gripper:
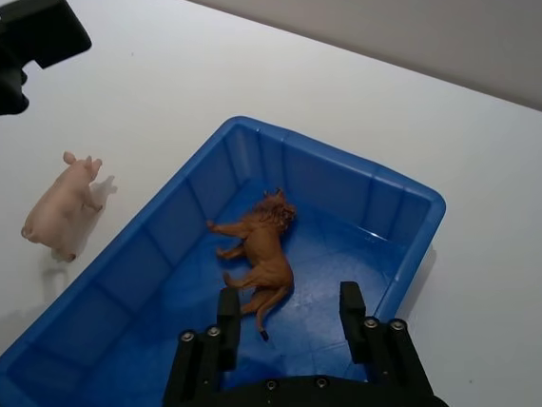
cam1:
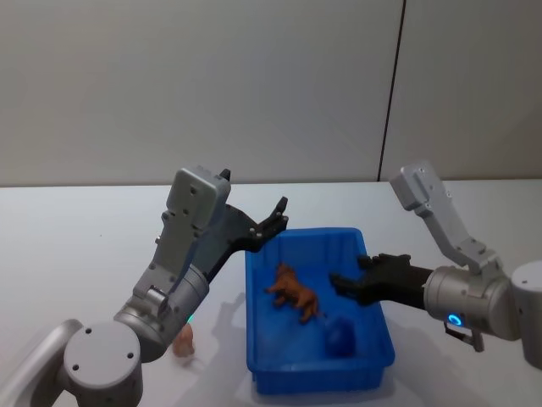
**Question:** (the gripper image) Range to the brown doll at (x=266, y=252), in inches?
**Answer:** 10.9

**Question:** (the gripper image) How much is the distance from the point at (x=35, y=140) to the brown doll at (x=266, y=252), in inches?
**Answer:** 12.2

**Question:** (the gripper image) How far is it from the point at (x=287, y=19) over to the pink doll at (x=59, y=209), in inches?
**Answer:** 14.6

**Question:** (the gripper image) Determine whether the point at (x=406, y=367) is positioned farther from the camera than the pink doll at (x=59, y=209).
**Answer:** No.

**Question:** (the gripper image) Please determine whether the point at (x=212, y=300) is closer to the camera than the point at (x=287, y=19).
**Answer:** Yes.

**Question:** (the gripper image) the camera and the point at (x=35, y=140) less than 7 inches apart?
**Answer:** No.

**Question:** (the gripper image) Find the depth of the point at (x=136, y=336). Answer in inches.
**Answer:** 10.9

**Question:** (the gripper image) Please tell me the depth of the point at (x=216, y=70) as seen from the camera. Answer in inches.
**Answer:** 17.7

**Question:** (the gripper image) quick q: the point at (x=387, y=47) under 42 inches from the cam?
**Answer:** Yes.

